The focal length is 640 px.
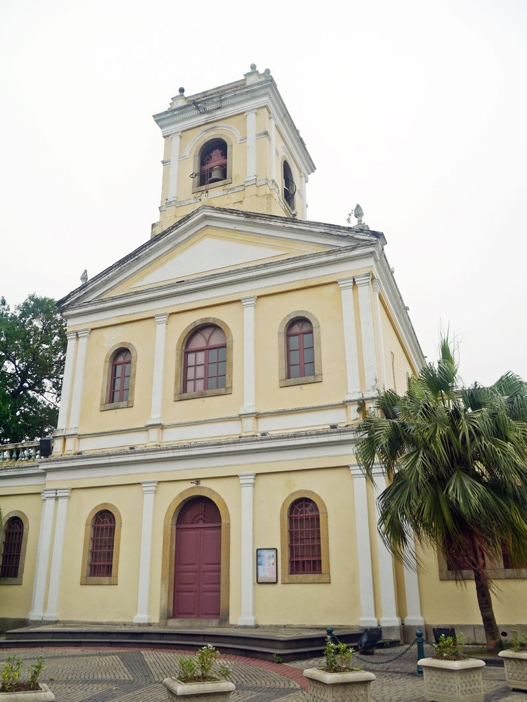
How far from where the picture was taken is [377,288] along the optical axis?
1648cm

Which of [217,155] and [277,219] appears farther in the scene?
[217,155]

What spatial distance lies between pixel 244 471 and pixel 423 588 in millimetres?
4820

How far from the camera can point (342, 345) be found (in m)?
15.8

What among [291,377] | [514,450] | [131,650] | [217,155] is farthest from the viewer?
[217,155]

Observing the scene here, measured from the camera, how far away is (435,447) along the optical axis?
10602 mm

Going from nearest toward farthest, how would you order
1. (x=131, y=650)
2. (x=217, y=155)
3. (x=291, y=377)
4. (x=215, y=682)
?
1. (x=215, y=682)
2. (x=131, y=650)
3. (x=291, y=377)
4. (x=217, y=155)

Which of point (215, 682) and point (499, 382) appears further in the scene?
point (499, 382)

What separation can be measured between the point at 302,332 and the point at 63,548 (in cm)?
866

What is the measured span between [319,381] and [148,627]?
7.14 m

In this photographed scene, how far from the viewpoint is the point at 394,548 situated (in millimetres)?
10906

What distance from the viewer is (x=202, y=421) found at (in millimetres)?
16625

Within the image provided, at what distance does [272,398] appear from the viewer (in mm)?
16062

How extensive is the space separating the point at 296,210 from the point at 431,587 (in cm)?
1345

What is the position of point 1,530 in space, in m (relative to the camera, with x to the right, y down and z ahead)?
(-7.88, 5.42, 19.30)

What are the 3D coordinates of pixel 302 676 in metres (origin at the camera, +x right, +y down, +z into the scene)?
(0.64, 5.33, 10.47)

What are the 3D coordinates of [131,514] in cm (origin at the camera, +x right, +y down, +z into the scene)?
(-346, 429, 1681)

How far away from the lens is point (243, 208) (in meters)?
19.6

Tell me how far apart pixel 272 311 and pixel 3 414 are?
14.5 metres

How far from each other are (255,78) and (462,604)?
17205mm

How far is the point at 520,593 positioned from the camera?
13148mm

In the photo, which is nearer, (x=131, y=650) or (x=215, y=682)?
(x=215, y=682)

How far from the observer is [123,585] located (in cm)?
1620
